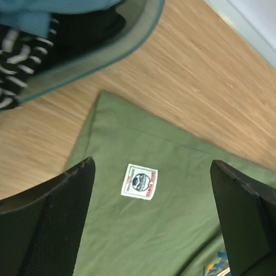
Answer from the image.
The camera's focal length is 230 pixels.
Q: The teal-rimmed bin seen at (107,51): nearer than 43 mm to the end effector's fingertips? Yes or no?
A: no
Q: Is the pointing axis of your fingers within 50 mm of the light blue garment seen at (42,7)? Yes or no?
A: no
